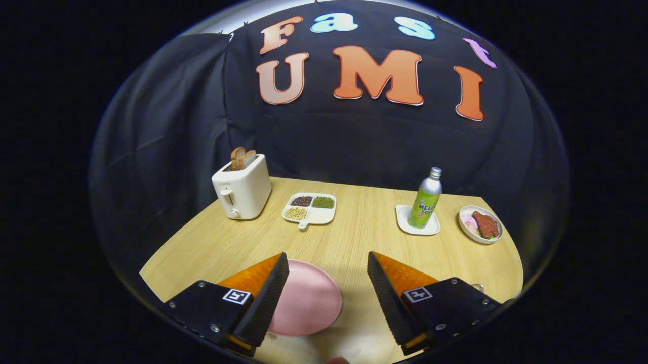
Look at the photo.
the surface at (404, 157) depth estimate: 62.1 cm
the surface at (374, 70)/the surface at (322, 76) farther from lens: The surface at (322, 76)
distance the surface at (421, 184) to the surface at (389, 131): 31.9 cm
